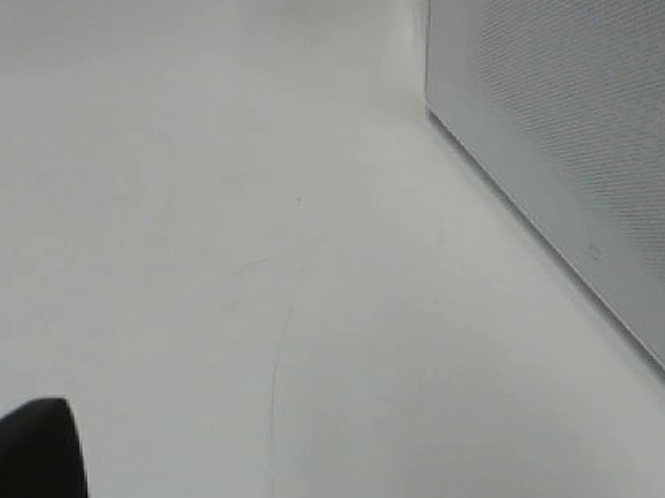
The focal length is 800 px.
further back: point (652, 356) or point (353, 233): Point (353, 233)
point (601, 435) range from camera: 0.383 m
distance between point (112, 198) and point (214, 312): 0.119 m
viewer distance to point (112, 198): 0.518 m
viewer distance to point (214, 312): 0.451 m
